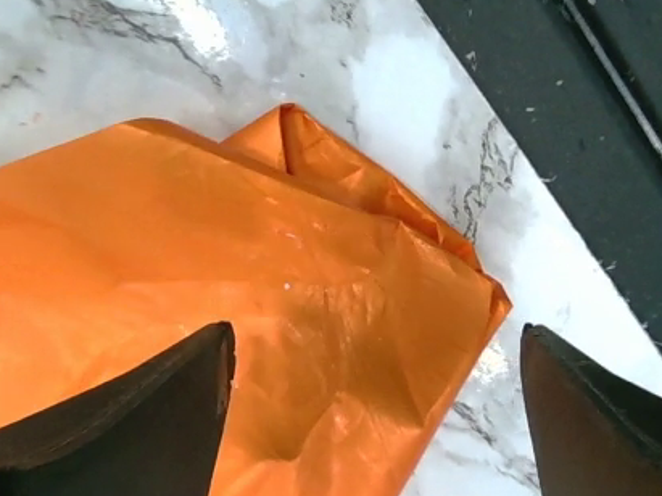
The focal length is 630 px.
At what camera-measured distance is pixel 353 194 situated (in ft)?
0.625

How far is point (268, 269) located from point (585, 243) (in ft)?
0.336

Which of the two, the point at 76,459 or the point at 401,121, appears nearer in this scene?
the point at 76,459

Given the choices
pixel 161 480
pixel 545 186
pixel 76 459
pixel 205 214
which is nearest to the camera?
pixel 76 459

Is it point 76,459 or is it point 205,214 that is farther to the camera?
point 205,214

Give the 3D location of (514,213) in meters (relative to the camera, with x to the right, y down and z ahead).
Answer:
(0.058, -0.011, 0.196)

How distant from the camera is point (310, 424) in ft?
0.571

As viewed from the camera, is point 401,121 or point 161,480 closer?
point 161,480

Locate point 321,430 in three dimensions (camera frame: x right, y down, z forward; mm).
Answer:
(-2, 50, 174)

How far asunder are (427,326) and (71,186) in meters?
0.101

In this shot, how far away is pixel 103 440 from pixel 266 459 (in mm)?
93

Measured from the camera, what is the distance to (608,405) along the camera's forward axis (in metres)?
0.091

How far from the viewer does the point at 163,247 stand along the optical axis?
171 millimetres

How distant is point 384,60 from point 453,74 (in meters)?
0.021

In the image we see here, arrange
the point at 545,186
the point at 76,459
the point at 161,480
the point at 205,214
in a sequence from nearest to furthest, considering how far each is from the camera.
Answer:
the point at 76,459 → the point at 161,480 → the point at 205,214 → the point at 545,186

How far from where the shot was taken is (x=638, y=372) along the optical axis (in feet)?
0.684

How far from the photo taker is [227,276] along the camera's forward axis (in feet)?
0.563

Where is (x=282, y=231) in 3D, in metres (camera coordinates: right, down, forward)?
(-0.013, -0.004, 0.172)

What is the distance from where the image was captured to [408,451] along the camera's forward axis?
0.177 metres

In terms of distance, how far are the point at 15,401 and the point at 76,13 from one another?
0.110m

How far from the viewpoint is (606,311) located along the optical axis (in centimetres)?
20.3

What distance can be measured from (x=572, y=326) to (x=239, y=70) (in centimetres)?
13.4

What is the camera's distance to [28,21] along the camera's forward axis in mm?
191
